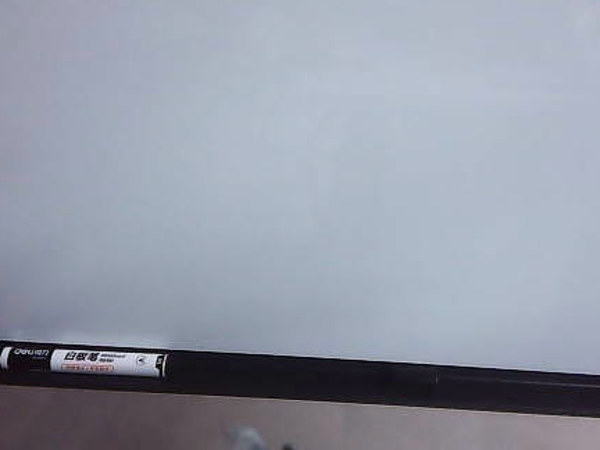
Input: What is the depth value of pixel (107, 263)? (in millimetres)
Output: 445 millimetres.
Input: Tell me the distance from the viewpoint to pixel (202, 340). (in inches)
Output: 18.3 inches.
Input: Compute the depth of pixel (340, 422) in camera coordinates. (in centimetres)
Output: 135.4 centimetres.
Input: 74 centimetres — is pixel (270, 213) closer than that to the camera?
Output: Yes.
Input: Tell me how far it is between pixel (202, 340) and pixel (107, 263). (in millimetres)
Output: 87 millimetres.
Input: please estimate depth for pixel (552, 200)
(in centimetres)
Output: 38.7 centimetres.
